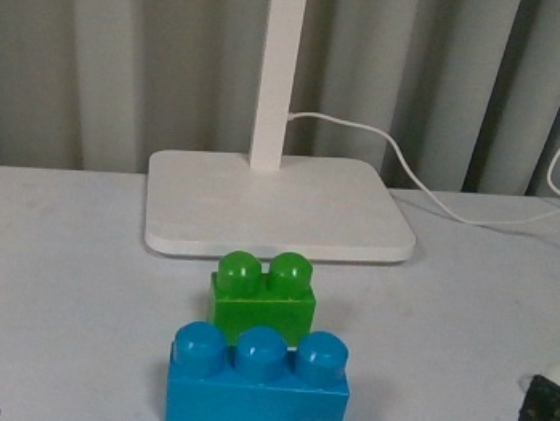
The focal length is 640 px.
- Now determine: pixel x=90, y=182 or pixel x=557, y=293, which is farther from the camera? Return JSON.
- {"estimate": "pixel x=90, y=182"}
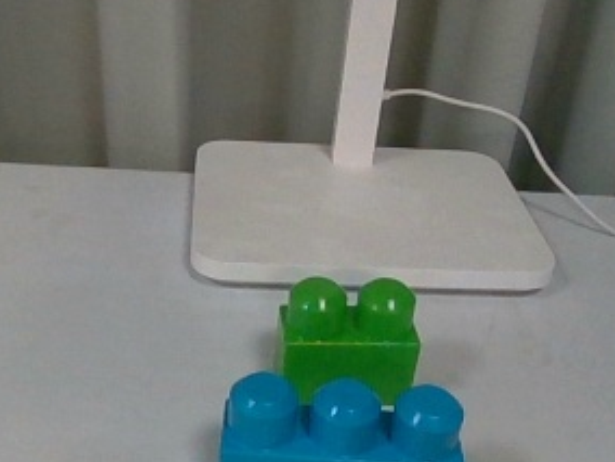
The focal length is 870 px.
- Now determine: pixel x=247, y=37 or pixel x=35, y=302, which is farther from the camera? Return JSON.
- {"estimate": "pixel x=247, y=37"}
